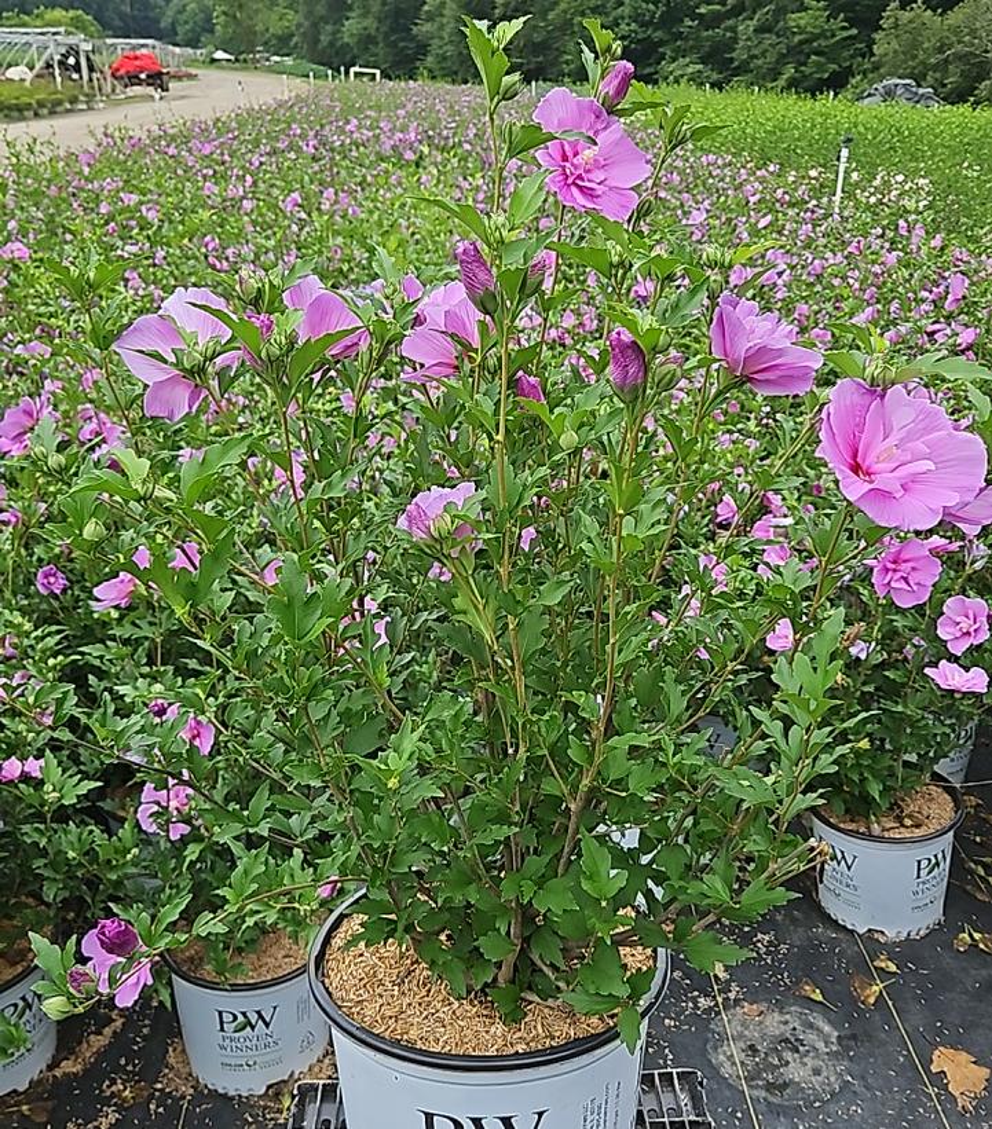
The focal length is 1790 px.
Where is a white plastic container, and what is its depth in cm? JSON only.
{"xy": [886, 878], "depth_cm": 338.8}
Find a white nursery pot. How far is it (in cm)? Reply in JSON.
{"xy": [248, 1029], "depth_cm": 296.7}
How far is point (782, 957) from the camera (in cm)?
338.6
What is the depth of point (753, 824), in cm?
224.0
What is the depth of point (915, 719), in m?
3.350
